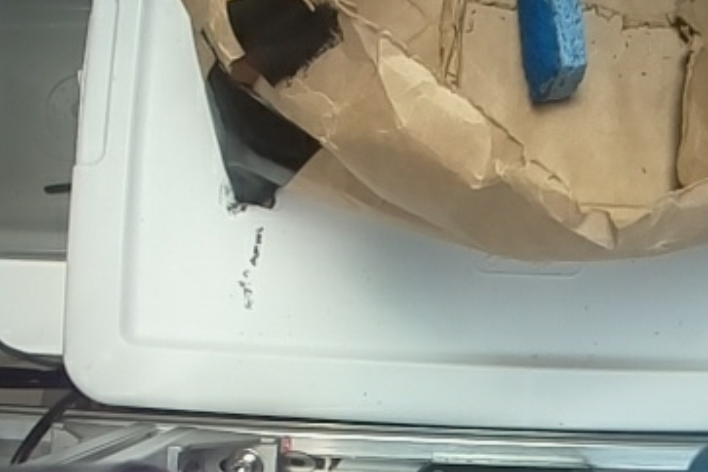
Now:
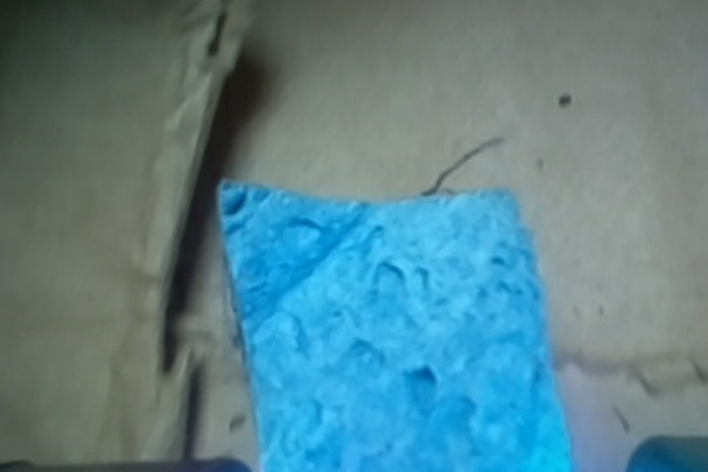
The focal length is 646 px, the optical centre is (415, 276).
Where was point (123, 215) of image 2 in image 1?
out of view
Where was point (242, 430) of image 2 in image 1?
[475, 13]
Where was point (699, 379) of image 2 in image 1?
[586, 8]
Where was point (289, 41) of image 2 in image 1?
out of view
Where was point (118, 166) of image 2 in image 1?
out of view
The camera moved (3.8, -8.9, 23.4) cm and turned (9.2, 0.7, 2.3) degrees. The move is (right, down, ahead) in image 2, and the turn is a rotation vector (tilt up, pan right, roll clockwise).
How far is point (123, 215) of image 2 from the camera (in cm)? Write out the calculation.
Same point in image 1: out of view, so can't triangulate
Depth: about 7.3 cm
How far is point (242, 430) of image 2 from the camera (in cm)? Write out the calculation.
Same point in image 1: (475, 13)
Lens distortion: small
With the camera's turn undone = (475, 13) rotated by (-9.2, -0.7, -2.3) degrees = (456, 126)
Disparity in y = 126 - 430 = -304 px
Pixels from centre = 126 - 276 = -150 px
Depth = (focal length * move down - pixels from centre * move ahead) / disparity = (646 * (-8.9) - (-150) * 23.4) / (-304) = (-5749.4 - (-3510)) / (-304) = -2239.4 / (-304) = 7.4 cm
